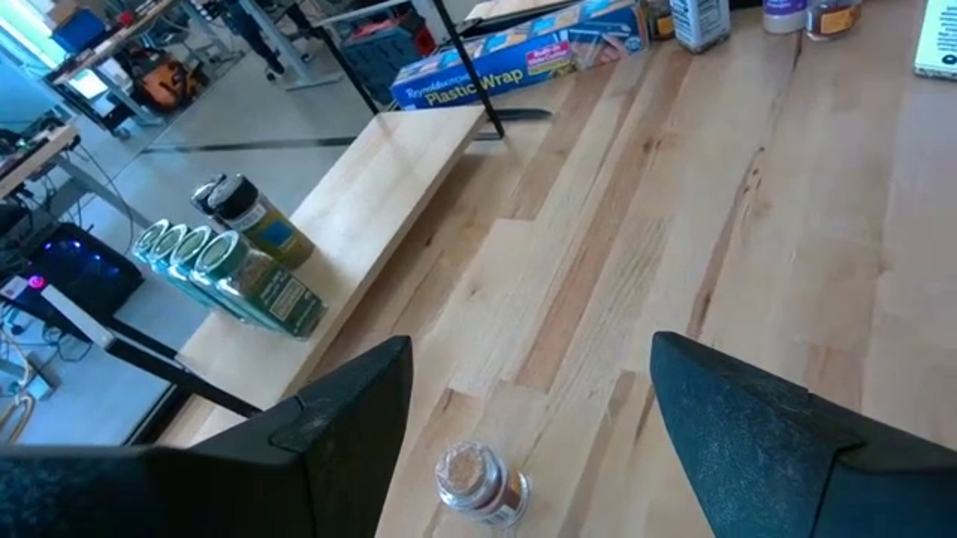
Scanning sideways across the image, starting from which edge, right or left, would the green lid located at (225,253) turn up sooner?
left
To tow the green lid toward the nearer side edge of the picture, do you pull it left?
yes
